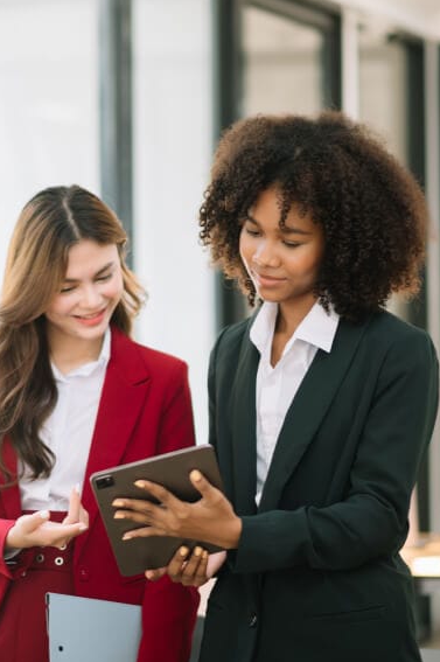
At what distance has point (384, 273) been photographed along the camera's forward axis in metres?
2.08

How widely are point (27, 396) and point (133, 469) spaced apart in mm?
384

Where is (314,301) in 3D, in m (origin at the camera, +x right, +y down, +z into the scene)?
(0.14, -0.04, 2.10)

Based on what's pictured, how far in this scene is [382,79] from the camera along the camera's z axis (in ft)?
21.4

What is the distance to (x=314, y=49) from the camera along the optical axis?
19.4 feet

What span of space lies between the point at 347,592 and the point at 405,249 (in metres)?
0.51

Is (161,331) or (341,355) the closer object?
(341,355)

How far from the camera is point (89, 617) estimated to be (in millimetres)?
2117

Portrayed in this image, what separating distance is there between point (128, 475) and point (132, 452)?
0.29 m

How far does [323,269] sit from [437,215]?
4815mm

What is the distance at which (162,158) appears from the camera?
4713 millimetres

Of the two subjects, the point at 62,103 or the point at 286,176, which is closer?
the point at 286,176

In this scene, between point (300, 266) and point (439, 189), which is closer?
point (300, 266)

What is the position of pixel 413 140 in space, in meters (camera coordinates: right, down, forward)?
(0.94, -0.92, 6.76)

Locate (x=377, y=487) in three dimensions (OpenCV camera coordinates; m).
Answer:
(0.22, 0.22, 1.96)

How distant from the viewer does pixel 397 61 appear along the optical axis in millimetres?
6711

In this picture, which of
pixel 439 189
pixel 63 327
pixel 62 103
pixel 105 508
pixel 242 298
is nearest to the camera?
pixel 105 508

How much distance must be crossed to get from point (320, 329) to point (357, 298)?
7cm

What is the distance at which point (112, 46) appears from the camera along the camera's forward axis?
13.9ft

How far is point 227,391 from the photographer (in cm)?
214

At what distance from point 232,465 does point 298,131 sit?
0.51 metres

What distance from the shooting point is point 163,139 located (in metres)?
4.71

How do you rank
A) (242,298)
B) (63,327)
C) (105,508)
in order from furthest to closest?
(242,298)
(63,327)
(105,508)
